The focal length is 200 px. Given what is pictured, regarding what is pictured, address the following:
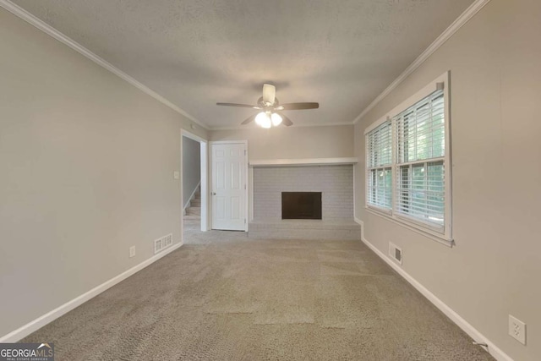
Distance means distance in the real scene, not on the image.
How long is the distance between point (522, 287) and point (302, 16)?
7.50 ft

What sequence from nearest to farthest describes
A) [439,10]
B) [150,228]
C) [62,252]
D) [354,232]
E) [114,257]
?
1. [439,10]
2. [62,252]
3. [114,257]
4. [150,228]
5. [354,232]

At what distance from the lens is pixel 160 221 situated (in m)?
3.14

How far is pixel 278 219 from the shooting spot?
4.61m

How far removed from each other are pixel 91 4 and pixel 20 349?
2498mm

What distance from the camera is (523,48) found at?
3.90 ft

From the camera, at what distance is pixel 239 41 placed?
6.03 feet

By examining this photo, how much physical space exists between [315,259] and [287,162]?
6.93 ft

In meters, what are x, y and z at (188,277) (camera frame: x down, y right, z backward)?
(1.20, -1.01, -2.52)

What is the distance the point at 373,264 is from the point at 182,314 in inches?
96.7

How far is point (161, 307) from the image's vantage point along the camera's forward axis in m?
1.92

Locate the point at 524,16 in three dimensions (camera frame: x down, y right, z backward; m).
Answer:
(-0.95, 1.46, -1.18)

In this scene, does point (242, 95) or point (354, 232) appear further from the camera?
point (354, 232)

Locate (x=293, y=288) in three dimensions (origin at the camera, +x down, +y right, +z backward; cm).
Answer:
(119, 26, -225)

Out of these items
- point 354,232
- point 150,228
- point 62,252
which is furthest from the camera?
point 354,232

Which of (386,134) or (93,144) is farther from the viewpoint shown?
(386,134)

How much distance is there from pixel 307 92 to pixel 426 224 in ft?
7.13

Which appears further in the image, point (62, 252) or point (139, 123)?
point (139, 123)

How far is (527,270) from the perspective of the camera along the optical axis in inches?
46.2

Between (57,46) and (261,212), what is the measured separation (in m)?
3.89

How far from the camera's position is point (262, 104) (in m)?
2.68

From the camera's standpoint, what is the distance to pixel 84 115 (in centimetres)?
200

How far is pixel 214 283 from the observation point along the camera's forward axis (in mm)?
2371
